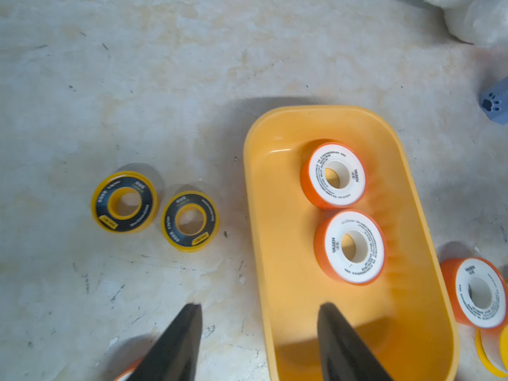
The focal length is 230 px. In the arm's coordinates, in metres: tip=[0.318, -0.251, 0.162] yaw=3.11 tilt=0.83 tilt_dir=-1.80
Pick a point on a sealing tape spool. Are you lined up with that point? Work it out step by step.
Sealing tape spool: at (333, 156)
Going straight down, the gripper lands at: (235, 288)
Gap right in the image ≈ 0.101 m
Gap up in the image ≈ 0.126 m
Image right, in the arm's axes = (cos(yaw), sin(yaw)) = (cos(3.11), sin(3.11)) = (-1.000, 0.032)
Image up, in the arm's axes = (-sin(yaw), cos(yaw)) = (-0.032, -1.000)
Move = gap right * image right + gap up * image up = 0.101 * (-1.000, 0.032) + 0.126 * (-0.032, -1.000) = (-0.105, -0.123) m
Goal = tip + move = (0.318, -0.251) + (-0.105, -0.123) = (0.213, -0.374) m
Length of the move = sqrt((-0.105)^2 + (-0.123)^2) = 0.162 m
Lined up (within 0.02 m)? 0.162 >= 0.02, so no
